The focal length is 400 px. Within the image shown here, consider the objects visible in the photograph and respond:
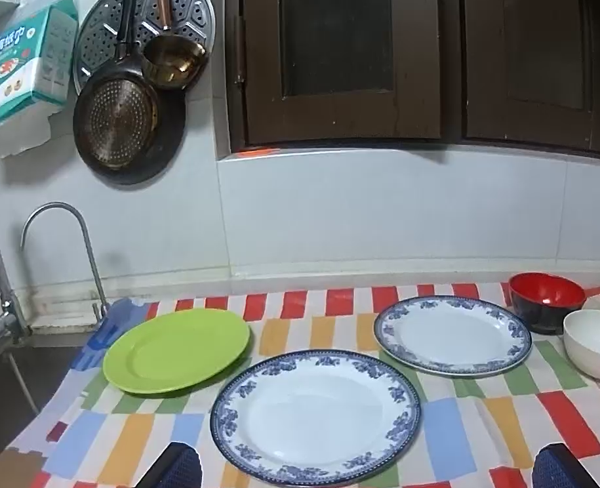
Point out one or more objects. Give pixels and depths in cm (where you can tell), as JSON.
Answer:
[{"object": "red-and-black bowl", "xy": [545, 300]}, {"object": "green plate", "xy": [178, 349], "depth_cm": 55.5}]

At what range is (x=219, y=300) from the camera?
0.685m

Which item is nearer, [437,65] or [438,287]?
[437,65]

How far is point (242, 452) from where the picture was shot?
13.40 inches

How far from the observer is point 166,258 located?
2.365 ft

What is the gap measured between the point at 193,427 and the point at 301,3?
0.652 m

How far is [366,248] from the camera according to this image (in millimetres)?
672

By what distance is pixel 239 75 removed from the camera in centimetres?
66.5

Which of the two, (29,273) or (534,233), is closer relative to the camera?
(534,233)

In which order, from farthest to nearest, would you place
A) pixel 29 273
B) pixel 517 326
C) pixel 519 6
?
pixel 29 273
pixel 519 6
pixel 517 326

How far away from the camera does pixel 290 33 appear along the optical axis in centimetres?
63.2

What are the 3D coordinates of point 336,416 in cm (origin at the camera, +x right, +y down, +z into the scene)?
(3.6, 17.8, 39.3)

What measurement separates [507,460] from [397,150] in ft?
1.560

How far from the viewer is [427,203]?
2.084ft

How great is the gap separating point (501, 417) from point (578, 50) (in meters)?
0.687

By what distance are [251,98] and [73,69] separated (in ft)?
1.167

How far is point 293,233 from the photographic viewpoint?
2.229ft

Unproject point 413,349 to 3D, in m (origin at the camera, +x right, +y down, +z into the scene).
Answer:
(0.146, 0.135, 0.493)
